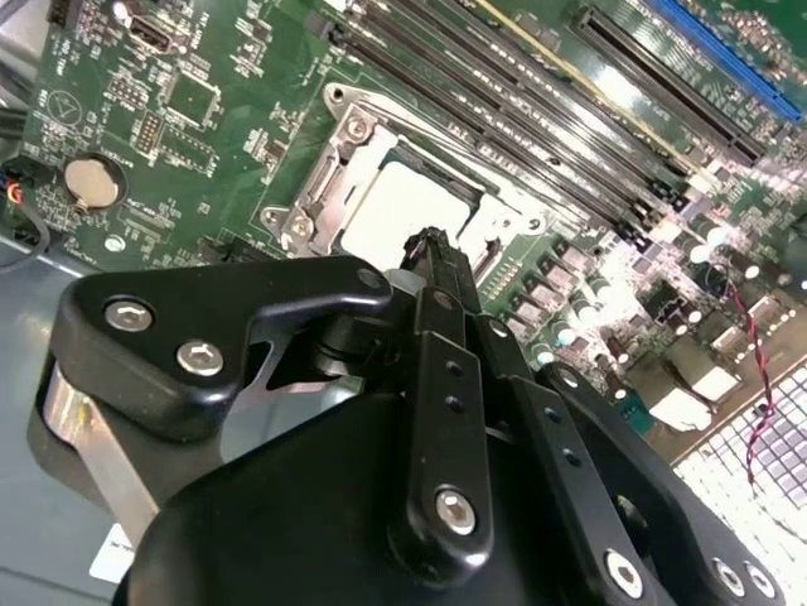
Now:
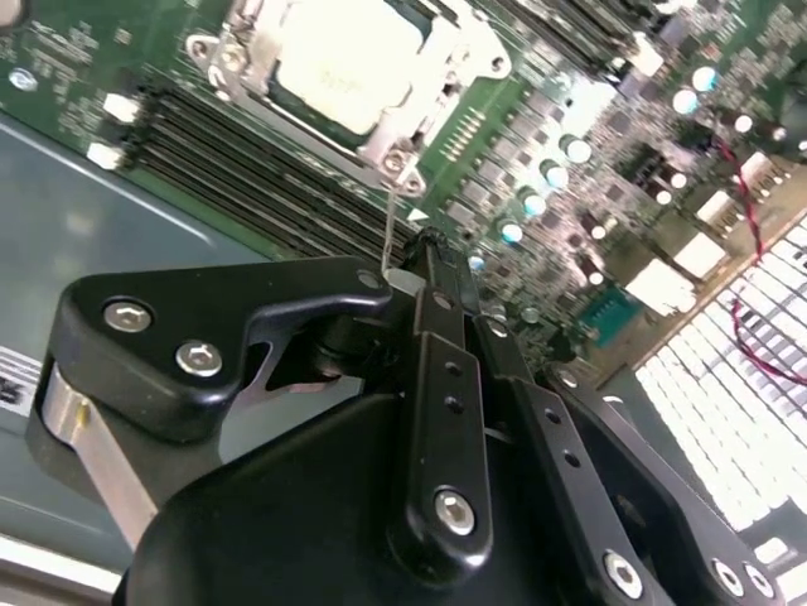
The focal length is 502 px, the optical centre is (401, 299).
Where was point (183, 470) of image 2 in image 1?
on the gripper
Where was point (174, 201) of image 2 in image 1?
hidden
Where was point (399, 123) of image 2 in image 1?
hidden
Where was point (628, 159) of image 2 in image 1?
[649, 294]
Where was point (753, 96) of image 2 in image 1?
[760, 243]
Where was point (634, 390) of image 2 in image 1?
hidden
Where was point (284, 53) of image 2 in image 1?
[346, 224]
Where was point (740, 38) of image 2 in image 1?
[748, 199]
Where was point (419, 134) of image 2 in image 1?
hidden
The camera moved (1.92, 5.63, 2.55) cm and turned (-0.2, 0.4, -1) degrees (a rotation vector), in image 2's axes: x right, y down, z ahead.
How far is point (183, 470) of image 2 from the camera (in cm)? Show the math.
Match in image 1: it moves with the camera, so can't triangulate
Depth by eye ≈ 6.9 cm
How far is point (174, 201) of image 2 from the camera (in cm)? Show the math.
Match in image 1: hidden, so can't triangulate
Depth by eye ≈ 21.1 cm
